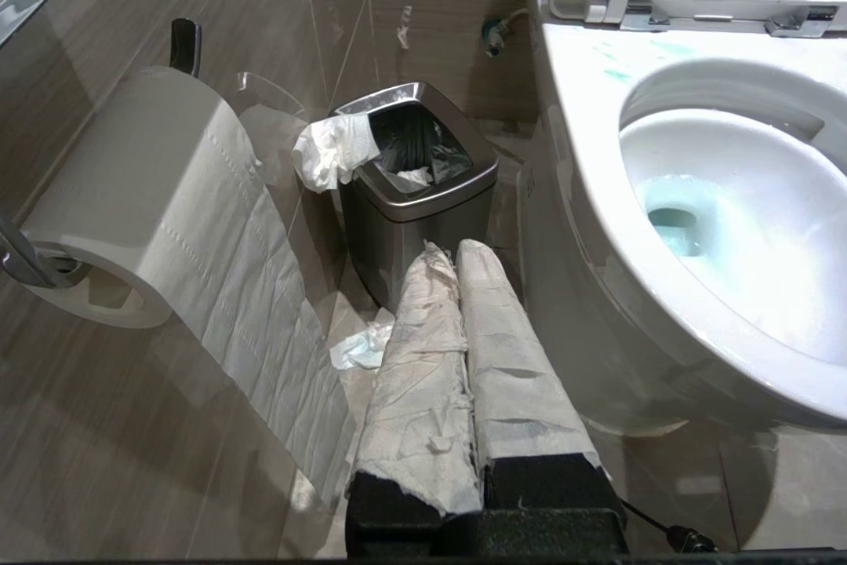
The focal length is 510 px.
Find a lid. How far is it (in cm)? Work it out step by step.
Pixel: (430, 140)
Opposite edges: (356, 169), (476, 128)
Size in the image = sqrt((476 - 356)**2 + (169 - 128)**2) = 127 px
Physical size ~ 18.3 cm
Depth = focal length * physical size / size in the image = 510 * 18.3 / 127 = 73.5 cm
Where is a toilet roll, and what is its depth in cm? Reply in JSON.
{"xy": [154, 209], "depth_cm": 21.6}
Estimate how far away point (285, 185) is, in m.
0.617
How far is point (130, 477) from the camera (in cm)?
35.9
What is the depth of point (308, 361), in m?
0.419
